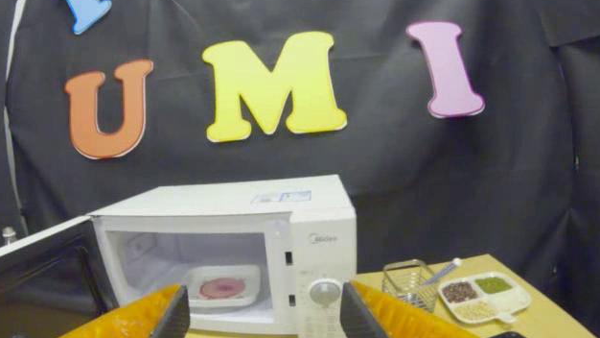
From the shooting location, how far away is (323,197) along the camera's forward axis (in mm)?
485

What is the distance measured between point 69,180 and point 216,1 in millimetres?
729

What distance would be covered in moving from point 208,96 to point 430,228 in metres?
0.691

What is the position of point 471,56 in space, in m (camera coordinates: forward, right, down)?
(0.699, 0.485, -0.342)

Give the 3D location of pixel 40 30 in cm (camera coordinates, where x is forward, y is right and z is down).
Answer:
(66.6, -86.5, -56.0)

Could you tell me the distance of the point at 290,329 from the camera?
1.339 feet

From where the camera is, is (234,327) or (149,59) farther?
(149,59)

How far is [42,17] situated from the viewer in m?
0.662

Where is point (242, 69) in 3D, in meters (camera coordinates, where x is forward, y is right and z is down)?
(0.726, -0.137, -0.284)

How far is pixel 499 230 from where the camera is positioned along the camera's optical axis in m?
0.755

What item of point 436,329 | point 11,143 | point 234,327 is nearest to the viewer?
point 436,329

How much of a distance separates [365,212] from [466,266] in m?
0.296

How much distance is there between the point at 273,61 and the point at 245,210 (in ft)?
1.603

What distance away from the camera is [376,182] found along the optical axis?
733 mm

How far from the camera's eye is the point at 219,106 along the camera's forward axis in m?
0.729

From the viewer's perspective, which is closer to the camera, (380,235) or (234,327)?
(234,327)

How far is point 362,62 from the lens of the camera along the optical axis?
722 millimetres

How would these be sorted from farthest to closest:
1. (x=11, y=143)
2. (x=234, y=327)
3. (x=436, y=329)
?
(x=11, y=143) > (x=234, y=327) > (x=436, y=329)

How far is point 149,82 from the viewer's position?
2.349ft

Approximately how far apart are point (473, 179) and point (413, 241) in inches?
9.86

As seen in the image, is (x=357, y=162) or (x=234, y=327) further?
(x=357, y=162)

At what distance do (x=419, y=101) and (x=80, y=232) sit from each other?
772mm

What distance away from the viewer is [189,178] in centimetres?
73.5
